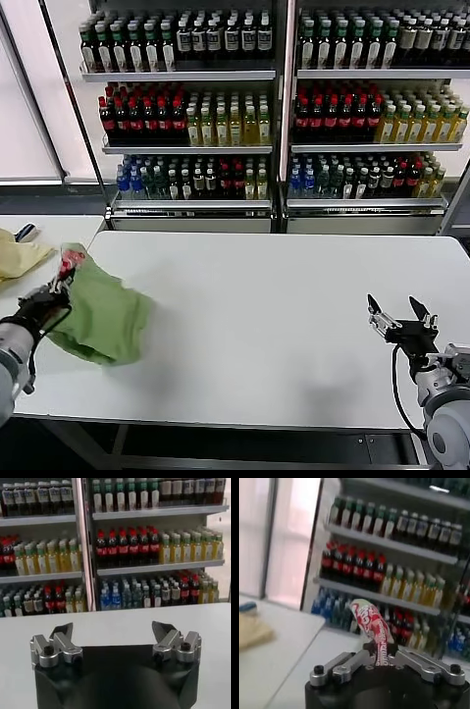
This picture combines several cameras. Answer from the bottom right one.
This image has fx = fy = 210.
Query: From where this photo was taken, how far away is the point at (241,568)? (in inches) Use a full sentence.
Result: The point at (241,568) has a depth from the camera of 85.1 in.
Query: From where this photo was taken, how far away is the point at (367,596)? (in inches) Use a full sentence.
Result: The point at (367,596) has a depth from the camera of 54.7 in.
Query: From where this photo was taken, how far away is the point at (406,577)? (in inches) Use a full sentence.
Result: The point at (406,577) has a depth from the camera of 54.5 in.
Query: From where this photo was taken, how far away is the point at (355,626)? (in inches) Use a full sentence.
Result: The point at (355,626) has a depth from the camera of 57.4 in.
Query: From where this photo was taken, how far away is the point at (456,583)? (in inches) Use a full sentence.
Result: The point at (456,583) has a depth from the camera of 49.6 in.
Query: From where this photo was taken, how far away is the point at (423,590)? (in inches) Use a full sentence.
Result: The point at (423,590) has a depth from the camera of 54.5 in.
